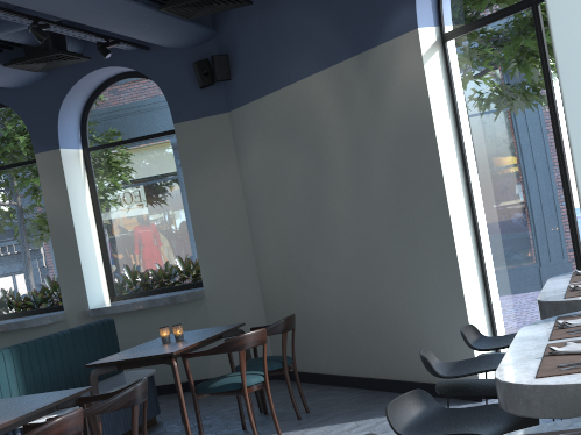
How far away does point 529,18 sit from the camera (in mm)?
6567

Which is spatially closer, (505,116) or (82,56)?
(505,116)

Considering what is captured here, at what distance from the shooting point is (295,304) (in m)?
9.58

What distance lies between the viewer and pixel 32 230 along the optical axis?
452 inches

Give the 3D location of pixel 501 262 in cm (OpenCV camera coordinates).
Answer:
(148, 31, 718)

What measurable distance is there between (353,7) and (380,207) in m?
1.55

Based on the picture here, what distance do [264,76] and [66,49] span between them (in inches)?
83.3

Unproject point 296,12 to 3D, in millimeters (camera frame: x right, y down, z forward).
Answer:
(51, -1724, 8737)

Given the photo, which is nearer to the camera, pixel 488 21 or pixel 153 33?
pixel 488 21

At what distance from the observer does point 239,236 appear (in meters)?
10.2

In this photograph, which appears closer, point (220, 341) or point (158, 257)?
point (220, 341)

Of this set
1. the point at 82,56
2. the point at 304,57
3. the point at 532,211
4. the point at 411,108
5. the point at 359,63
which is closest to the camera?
the point at 532,211

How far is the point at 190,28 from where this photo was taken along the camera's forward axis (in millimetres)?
9628

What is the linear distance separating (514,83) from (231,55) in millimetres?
3839

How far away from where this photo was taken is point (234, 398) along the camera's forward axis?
947 cm

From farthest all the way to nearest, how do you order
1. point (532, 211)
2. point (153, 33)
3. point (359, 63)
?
point (153, 33)
point (359, 63)
point (532, 211)

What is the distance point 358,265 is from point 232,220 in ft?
7.01

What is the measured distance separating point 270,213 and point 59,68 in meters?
2.82

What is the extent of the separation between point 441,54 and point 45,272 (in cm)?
585

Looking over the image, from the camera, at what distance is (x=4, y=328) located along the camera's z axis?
1073cm

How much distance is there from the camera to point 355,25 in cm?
797

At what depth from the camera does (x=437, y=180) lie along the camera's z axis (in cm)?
734

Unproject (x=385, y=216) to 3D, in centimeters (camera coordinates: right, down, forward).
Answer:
(74, 0, 800)
